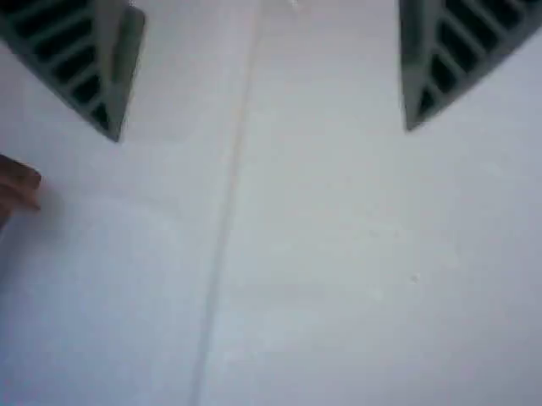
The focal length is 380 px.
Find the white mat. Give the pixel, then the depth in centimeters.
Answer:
(339,280), 22.6 centimeters

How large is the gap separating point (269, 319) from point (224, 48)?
15.9cm

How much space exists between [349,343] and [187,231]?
119 millimetres

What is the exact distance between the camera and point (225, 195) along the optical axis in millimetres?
222

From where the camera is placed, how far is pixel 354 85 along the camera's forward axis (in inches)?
8.34

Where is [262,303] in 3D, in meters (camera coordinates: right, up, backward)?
(-0.005, -0.060, -0.230)

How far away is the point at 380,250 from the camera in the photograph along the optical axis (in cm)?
22.3

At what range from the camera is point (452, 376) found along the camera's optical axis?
23.0cm

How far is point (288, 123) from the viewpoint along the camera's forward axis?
0.22 m

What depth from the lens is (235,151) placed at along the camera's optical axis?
21.9cm

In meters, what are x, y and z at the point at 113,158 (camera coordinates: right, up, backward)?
(-0.090, 0.026, -0.220)

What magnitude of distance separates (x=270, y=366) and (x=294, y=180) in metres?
0.12

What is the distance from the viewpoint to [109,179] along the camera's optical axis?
22.2 cm

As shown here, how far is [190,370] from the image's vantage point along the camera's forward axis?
23.6 cm

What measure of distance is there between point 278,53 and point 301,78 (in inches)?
0.73
